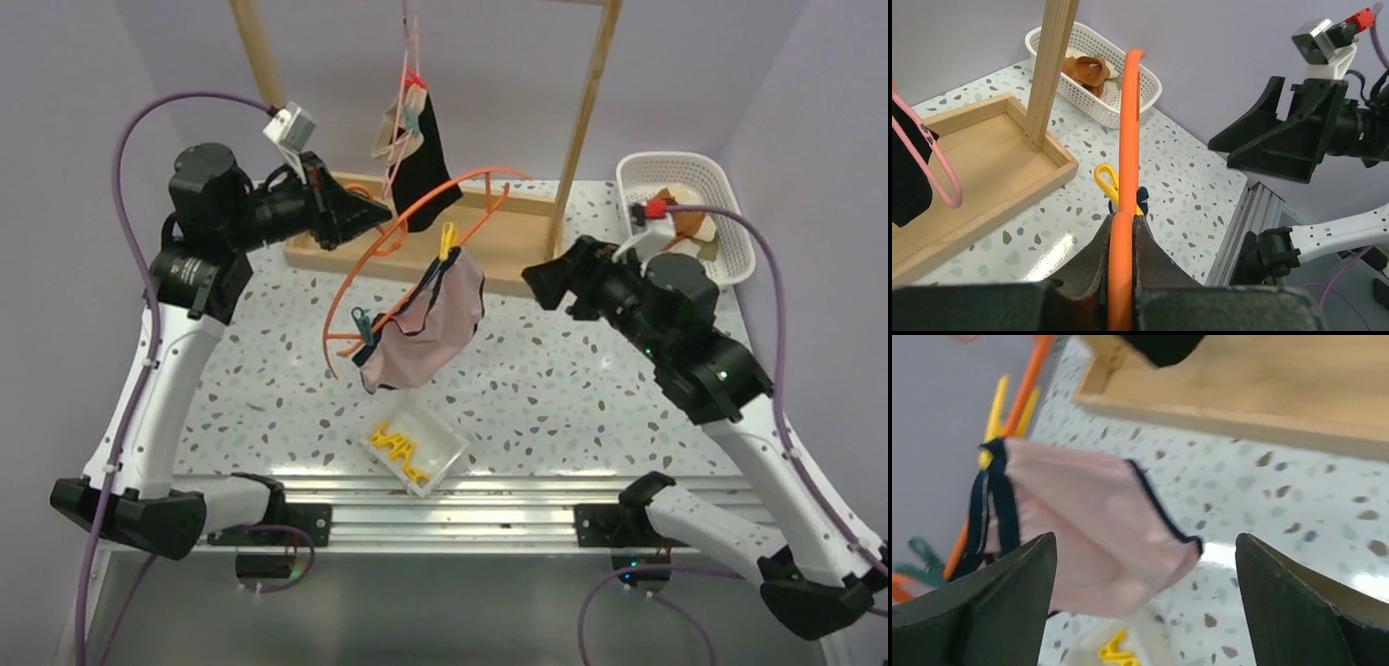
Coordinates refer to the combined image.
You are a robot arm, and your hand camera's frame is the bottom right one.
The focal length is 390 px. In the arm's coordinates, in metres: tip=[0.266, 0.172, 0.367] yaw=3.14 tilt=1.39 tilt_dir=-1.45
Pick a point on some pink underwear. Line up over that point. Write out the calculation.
Pink underwear: pixel (1092, 521)
Where the gripper would land: (1331, 639)
Gap right in the image ~ -0.100 m
Gap up in the image ~ 0.062 m
Image right, in the arm's axes = (cos(yaw), sin(yaw)) = (cos(3.14), sin(3.14)) = (-1.000, 0.002)
Image up, in the arm's axes = (-sin(yaw), cos(yaw)) = (-0.002, -1.000)
Move = gap right * image right + gap up * image up = -0.100 * (-1.000, 0.002) + 0.062 * (-0.002, -1.000) = (0.100, -0.062) m
Goal = tip + move = (0.266, 0.172) + (0.100, -0.062) = (0.366, 0.110) m
Distance to move = sqrt(0.100**2 + (-0.062)**2) = 0.118 m
Lined up to begin with (within 0.02 m)? 0.118 >= 0.02, so no
